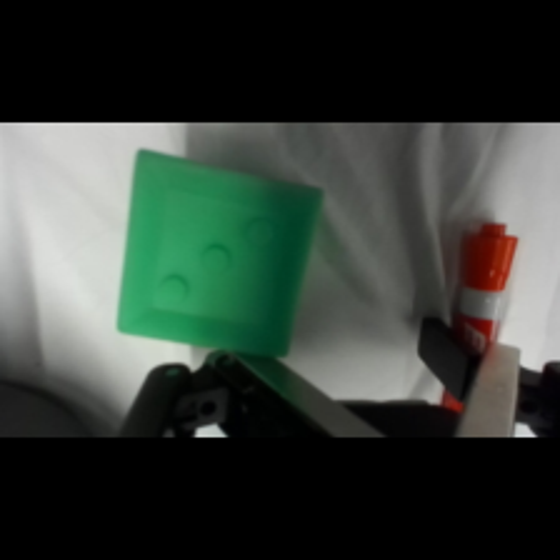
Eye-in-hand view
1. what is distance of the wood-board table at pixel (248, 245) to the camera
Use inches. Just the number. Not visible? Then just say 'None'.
None
2. Give the pixel coordinates of a green block. Not visible? Then just say 'None'.
(218, 261)
3. Give me the depth of point (216, 316). Use inches. Just the number.
4.1
